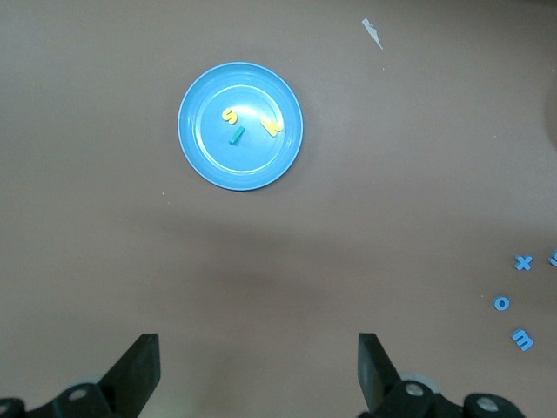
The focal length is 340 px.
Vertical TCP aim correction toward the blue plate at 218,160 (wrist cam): Up.
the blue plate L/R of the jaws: Left.
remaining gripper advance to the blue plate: 40.2cm.
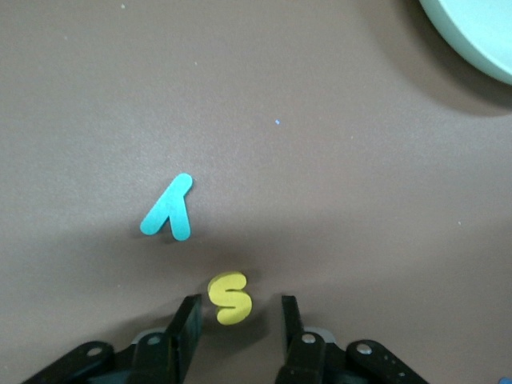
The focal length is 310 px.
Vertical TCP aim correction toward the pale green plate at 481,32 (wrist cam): Up.
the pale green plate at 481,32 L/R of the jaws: Right.
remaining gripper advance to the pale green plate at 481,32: 4.3cm.
